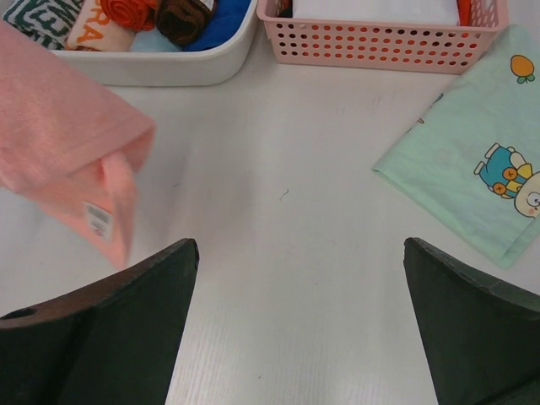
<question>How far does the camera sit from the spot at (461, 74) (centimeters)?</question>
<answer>About 44.9 centimeters from the camera.</answer>
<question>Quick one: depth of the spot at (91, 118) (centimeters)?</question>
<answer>Roughly 26.3 centimeters.</answer>
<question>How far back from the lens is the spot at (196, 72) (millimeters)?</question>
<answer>Around 475 millimeters.</answer>
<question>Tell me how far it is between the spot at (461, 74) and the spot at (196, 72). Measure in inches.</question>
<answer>I'd say 13.5 inches.</answer>
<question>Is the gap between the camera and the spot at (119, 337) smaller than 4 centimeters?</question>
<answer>no</answer>
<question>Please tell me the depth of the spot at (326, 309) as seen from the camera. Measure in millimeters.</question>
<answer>That's 378 millimeters.</answer>
